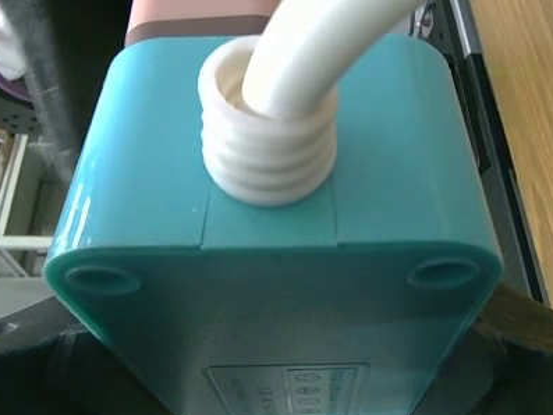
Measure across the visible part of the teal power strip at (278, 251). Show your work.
Physical size ≈ 4.7 cm
Opposite edges: (50, 253), (497, 250)
Size in pixels = √((497 − 50)² + (253 − 250)²) = 447 px
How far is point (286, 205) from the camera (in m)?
0.058
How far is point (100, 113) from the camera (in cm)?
6.9
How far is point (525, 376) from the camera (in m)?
0.060
